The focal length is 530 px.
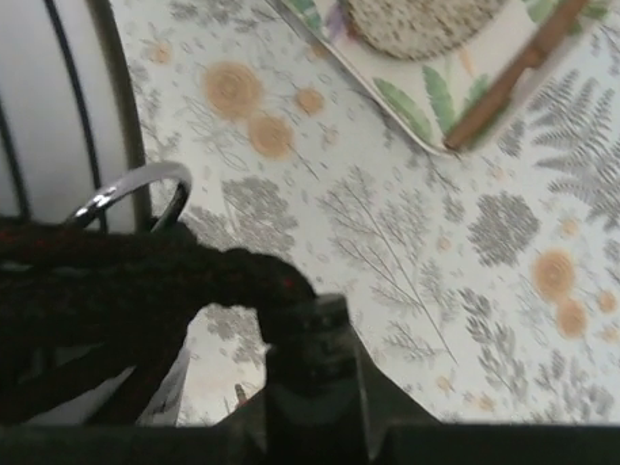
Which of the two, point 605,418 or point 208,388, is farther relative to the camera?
point 605,418

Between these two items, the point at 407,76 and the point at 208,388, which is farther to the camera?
the point at 407,76

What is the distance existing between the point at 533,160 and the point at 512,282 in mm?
100

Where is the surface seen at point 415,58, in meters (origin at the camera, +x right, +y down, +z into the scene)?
(0.077, -0.126, 0.391)

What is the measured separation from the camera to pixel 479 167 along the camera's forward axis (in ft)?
1.356

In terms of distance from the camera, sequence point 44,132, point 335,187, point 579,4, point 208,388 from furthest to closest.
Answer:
point 579,4, point 335,187, point 208,388, point 44,132

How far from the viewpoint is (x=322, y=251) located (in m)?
0.385

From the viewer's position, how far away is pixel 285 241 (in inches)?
14.99

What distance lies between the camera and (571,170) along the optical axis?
430 mm

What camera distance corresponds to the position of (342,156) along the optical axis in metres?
0.391

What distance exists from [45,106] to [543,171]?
0.419 meters

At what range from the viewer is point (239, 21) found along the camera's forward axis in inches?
14.96

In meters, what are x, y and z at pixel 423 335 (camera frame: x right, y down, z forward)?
(0.087, 0.079, 0.399)

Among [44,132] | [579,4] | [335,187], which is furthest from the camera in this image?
[579,4]

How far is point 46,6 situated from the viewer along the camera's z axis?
0.073 metres

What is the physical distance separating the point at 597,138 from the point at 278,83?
0.269 metres

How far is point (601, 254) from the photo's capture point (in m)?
0.433

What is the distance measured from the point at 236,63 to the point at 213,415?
245 millimetres

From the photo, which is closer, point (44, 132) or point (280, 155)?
point (44, 132)

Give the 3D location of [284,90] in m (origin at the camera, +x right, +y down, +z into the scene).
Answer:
(-0.018, -0.100, 0.384)

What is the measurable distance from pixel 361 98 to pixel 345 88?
0.045 ft

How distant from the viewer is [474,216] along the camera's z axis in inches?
16.17

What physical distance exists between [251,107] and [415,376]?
0.756 feet
